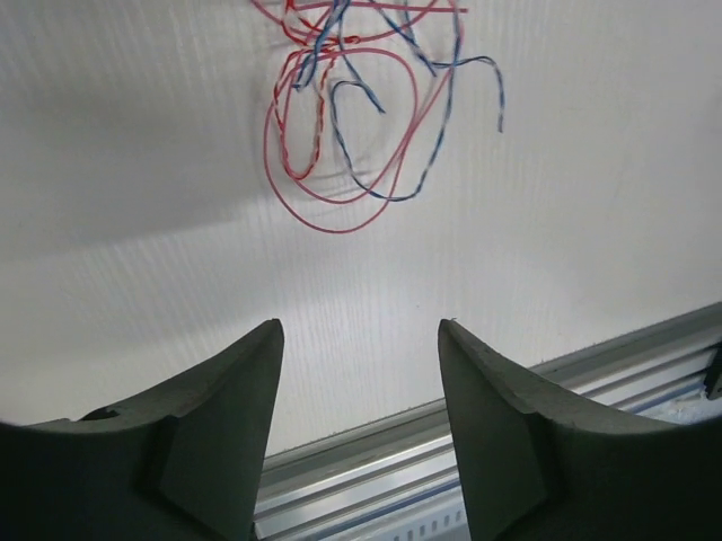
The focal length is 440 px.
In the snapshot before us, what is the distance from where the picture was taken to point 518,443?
0.07 metres

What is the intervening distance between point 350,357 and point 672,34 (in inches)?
8.99

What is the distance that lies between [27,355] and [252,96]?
0.14m

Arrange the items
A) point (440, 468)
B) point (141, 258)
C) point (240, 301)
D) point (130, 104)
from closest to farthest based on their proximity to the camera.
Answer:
point (130, 104)
point (141, 258)
point (240, 301)
point (440, 468)

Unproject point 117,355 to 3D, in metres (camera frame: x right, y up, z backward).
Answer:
(-0.105, -0.033, -0.204)

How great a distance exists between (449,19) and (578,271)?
172mm

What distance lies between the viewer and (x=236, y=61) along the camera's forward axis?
0.16 metres

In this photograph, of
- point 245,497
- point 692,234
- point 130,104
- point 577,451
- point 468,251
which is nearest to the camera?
point 577,451

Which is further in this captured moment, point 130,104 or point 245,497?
point 130,104

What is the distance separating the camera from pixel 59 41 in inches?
5.55

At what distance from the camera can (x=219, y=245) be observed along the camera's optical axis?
0.19 meters

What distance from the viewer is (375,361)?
25.7 cm

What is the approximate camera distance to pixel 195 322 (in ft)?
0.68

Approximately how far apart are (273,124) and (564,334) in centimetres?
23.9

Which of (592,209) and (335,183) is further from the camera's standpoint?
(592,209)

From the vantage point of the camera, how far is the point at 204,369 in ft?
0.33

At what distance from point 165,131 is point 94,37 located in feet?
0.11

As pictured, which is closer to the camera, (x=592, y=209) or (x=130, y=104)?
(x=130, y=104)

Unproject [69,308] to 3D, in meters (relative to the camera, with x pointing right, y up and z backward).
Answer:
(-0.115, -0.010, -0.186)

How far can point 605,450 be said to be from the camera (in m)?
0.04

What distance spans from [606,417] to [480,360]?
0.125ft

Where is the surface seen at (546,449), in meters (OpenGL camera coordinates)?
(0.028, -0.023, -0.060)

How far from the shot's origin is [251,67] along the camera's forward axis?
6.32 inches
